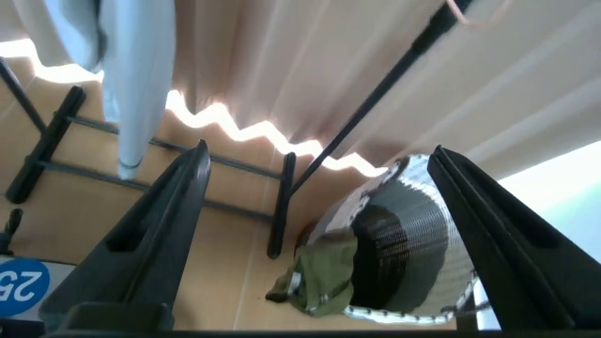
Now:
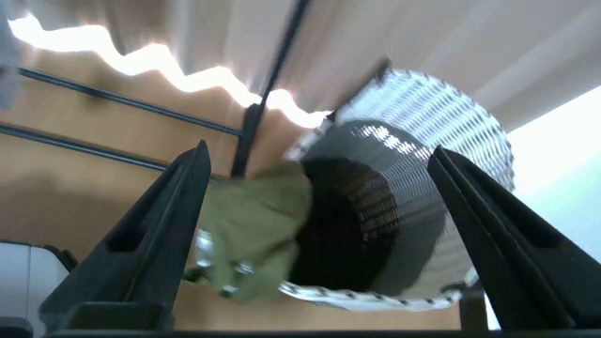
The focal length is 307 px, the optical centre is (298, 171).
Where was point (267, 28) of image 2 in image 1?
[308, 100]
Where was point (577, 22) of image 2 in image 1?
[537, 114]
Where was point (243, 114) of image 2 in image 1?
[283, 160]
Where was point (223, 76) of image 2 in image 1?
[268, 129]
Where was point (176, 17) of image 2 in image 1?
[239, 89]
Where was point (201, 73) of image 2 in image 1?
[251, 127]
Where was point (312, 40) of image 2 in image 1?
[341, 108]
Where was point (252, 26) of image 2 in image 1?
[296, 98]
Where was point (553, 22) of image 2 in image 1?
[520, 112]
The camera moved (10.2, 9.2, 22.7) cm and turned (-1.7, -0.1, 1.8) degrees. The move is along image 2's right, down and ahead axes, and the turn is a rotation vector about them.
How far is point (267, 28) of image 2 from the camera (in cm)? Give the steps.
In image 1: (308, 100)
Lens distortion: small
Corrected for the turn = (308, 100) rotated by (1.7, 0.1, -1.8) degrees = (306, 90)
Shift in y = 90 − 28 = 62 px
Pixels from centre = 90 − 171 = -81 px
Depth = (focal length × move down − pixels from centre × move ahead) ÷ shift = (307 × 9.2 − (-81) × 22.7) ÷ 62 = (2824.4 − (-1838.7)) ÷ 62 = 4663.1 ÷ 62 = 75.2 cm
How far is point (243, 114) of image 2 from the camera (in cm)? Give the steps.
In image 1: (283, 160)
Lens distortion: small
Corrected for the turn = (283, 160) rotated by (1.7, 0.1, -1.8) degrees = (283, 151)
Shift in x = 283 − 243 = 40 px
Pixels from centre = 283 − 298 = -15 px
Depth = (focal length × move right − pixels from centre × move ahead) ÷ shift = (307 × 10.2 − (-15) × 22.7) ÷ 40 = (3131.4 − (-340.5)) ÷ 40 = 3471.9 ÷ 40 = 86.8 cm
